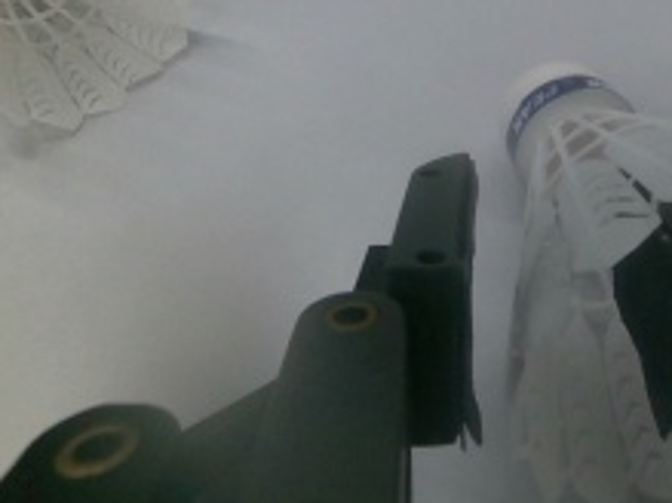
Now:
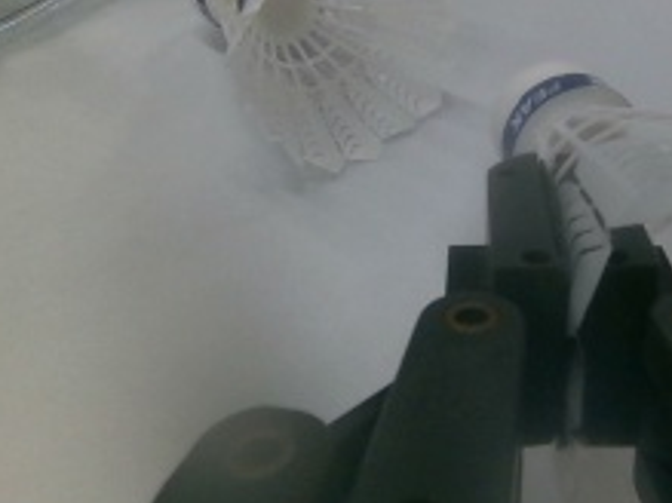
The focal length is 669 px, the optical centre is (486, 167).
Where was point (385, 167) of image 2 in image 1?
[128, 116]
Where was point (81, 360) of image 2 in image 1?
out of view
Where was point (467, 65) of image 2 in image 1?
[222, 2]
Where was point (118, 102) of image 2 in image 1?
out of view
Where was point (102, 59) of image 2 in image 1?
out of view
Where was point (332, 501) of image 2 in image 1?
on the gripper
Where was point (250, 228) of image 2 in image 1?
out of view
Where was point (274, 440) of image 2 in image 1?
on the gripper
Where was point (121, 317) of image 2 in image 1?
out of view
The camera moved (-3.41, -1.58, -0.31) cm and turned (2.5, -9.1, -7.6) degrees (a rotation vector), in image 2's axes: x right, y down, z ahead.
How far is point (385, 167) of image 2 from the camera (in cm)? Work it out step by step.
In image 1: (128, 116)
Lens distortion: small
Corrected for the turn = (128, 116) rotated by (-2.5, 9.1, 7.6) degrees = (263, 111)
Disparity in x = 263 − 385 = -122 px
Pixels from centre = 263 − 486 = -223 px
Depth = (focal length × move right − pixels from centre × move ahead) ÷ disparity = (669 × (-3.41) − (-223) × (-0.31)) ÷ (-122) = (-2281.29 − 69.13) ÷ (-122) = -2350.42 ÷ (-122) = 19.3 cm
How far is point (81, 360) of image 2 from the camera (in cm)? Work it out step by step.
In image 1: out of view, so can't triangulate
Depth by eye ≈ 16.1 cm
